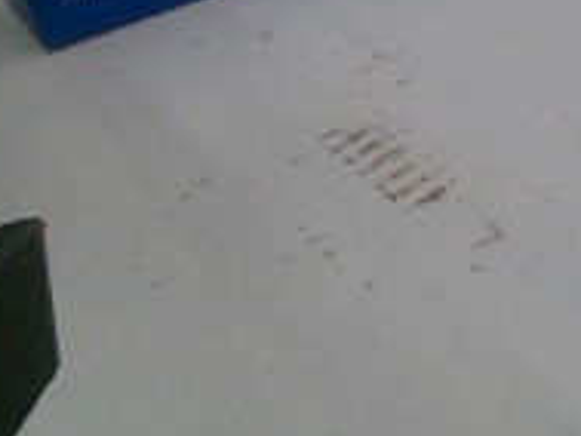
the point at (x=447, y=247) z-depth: 11.9 inches
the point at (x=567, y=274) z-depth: 11.1 inches
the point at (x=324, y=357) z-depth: 10.6 inches
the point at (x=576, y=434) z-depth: 9.1 inches
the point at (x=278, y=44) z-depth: 18.0 inches
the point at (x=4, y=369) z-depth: 3.1 inches
